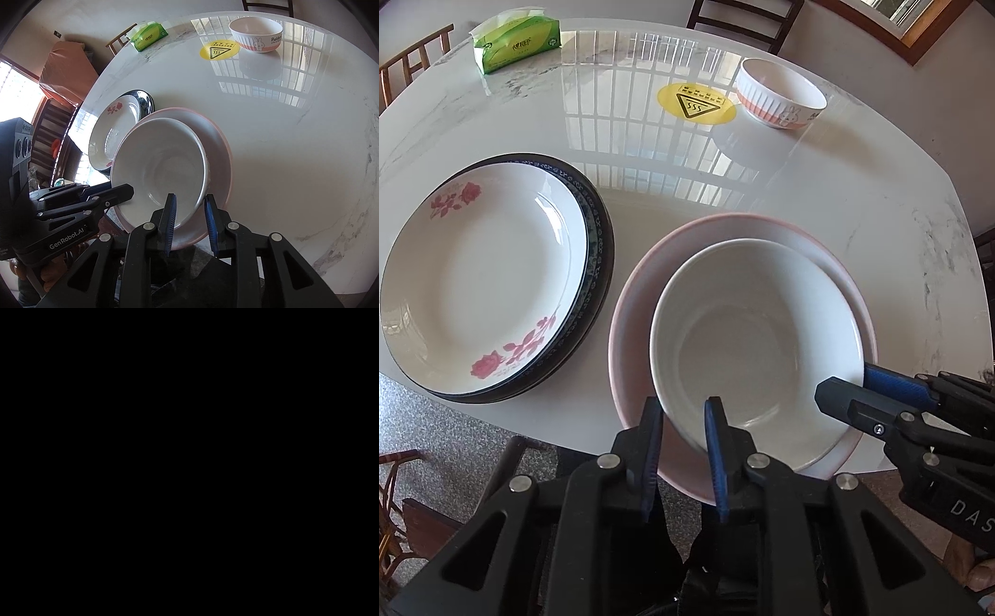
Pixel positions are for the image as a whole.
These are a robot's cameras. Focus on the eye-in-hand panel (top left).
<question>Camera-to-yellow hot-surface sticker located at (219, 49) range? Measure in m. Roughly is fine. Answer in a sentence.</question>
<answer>Its depth is about 0.26 m.</answer>
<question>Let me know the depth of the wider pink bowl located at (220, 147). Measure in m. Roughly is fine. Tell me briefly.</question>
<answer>0.12 m.</answer>
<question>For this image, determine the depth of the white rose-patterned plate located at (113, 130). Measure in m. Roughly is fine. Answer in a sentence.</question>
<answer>I'd estimate 0.30 m.</answer>
